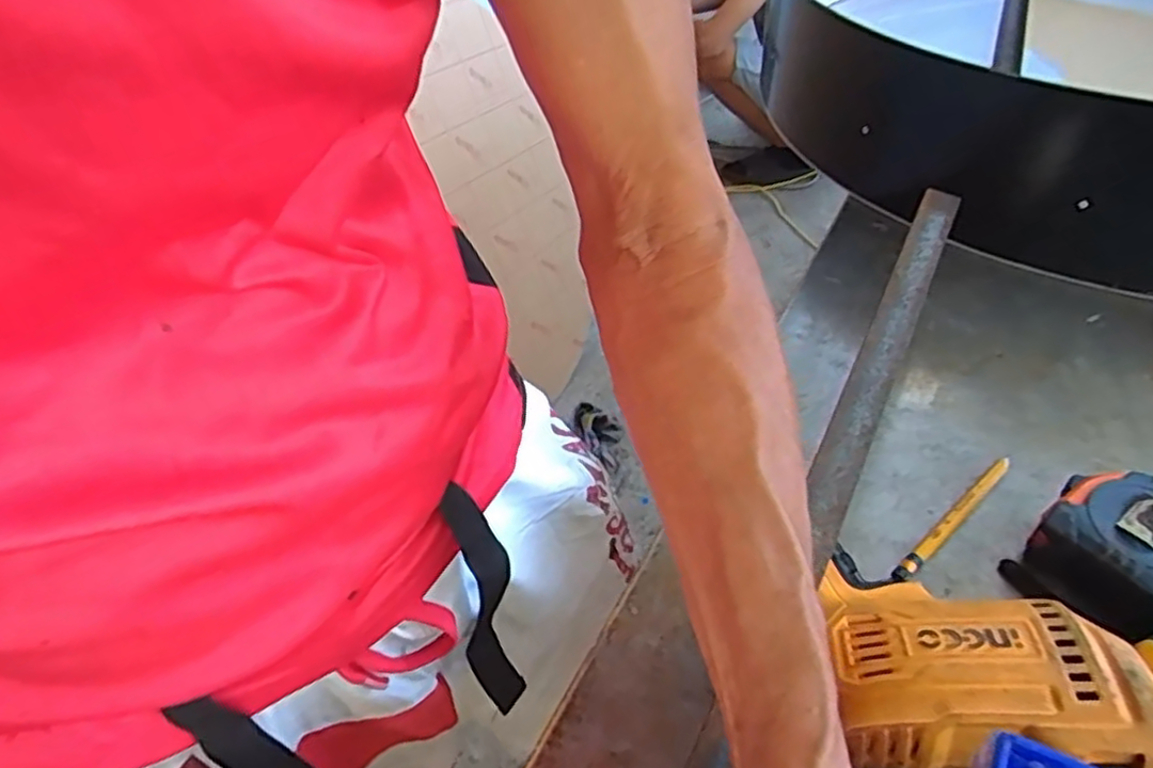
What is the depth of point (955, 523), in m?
0.458
